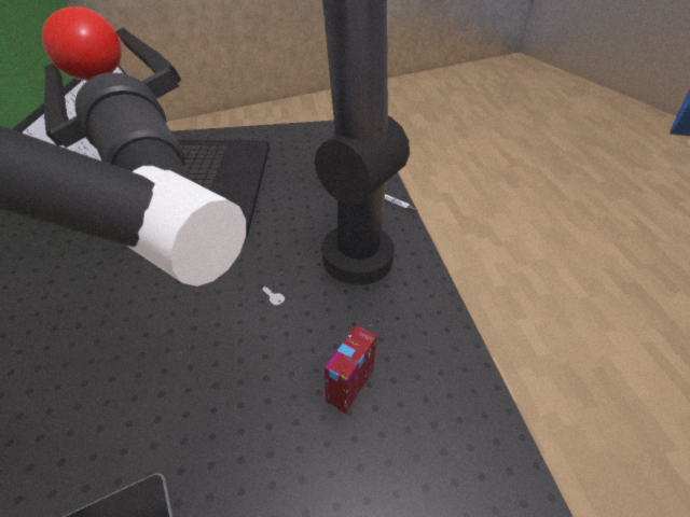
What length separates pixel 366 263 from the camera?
0.613m

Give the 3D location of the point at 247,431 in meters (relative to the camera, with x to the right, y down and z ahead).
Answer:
(-0.110, 0.195, 0.466)

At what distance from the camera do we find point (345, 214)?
57.1 cm

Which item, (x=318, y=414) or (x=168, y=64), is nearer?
(x=168, y=64)

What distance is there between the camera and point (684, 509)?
3.695 feet

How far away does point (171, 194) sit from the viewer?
247 millimetres

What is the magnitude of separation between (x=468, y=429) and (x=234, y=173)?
2.038 ft

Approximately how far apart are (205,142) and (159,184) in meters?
0.716

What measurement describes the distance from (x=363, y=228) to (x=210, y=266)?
0.335 meters

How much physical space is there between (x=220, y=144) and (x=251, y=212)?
260mm

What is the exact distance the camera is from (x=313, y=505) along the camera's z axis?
0.413 meters

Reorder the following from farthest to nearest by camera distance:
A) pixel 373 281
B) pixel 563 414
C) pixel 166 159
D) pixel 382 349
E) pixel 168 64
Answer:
pixel 563 414 → pixel 373 281 → pixel 382 349 → pixel 168 64 → pixel 166 159

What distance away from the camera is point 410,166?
2372 mm

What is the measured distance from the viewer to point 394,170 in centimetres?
53.2

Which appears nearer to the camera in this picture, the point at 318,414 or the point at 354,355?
the point at 354,355

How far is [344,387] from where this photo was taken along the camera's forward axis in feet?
1.446

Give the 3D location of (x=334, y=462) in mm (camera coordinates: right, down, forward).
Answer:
(-11, 219, 443)
